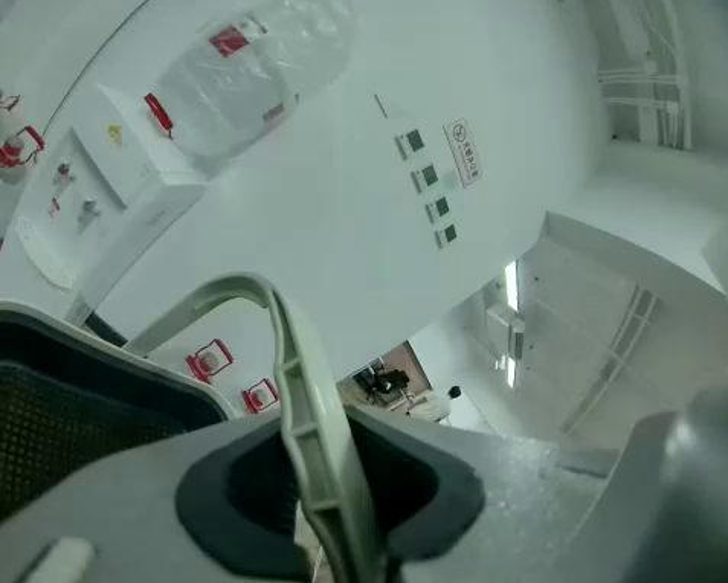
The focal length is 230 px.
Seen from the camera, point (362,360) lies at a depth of 1.08 metres.
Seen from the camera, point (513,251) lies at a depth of 1.11 metres.
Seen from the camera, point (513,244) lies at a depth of 1.09 metres.
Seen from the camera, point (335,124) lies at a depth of 0.59 metres.
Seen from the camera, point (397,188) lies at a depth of 0.76 metres.
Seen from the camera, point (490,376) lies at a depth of 4.93 metres.
